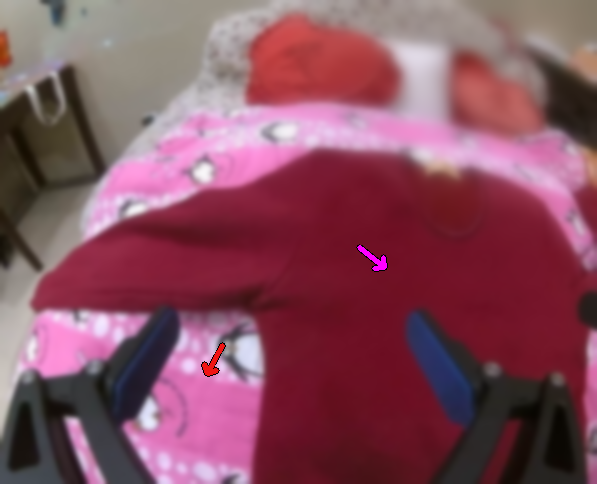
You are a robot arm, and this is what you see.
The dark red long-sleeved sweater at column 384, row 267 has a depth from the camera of 25 cm.
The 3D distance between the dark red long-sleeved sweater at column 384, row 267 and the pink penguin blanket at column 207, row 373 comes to 19 cm.
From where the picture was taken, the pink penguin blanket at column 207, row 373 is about 20 cm away.
